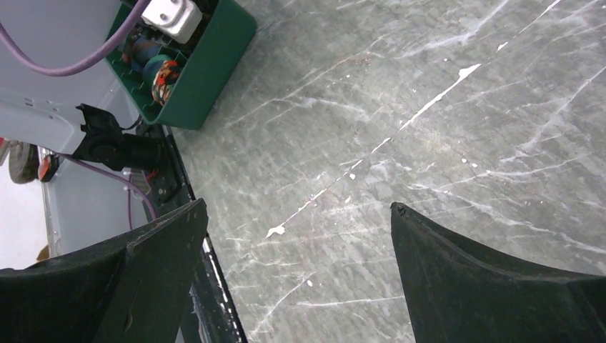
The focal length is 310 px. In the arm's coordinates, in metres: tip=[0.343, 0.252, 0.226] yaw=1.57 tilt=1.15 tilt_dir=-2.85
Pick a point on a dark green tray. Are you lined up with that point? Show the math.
Dark green tray: at (211, 63)
Spot straight below the gripper: (416, 220)
Gap right in the image: about -0.277 m
Gap up in the image: about 0.241 m
Image right, in the arm's axes = (cos(yaw), sin(yaw)) = (cos(1.57), sin(1.57)) = (0.001, 1.000)
Image up, in the arm's axes = (-sin(yaw), cos(yaw)) = (-1.000, 0.001)
Move = gap right * image right + gap up * image up = -0.277 * (0.001, 1.000) + 0.241 * (-1.000, 0.001) = (-0.241, -0.277) m
New position = tip + move = (0.343, 0.252) + (-0.241, -0.277) = (0.102, -0.025) m
Distance to move = sqrt((-0.241)^2 + (-0.277)^2) = 0.367 m
Lined up (within 0.02 m)? 0.367 >= 0.02, so no
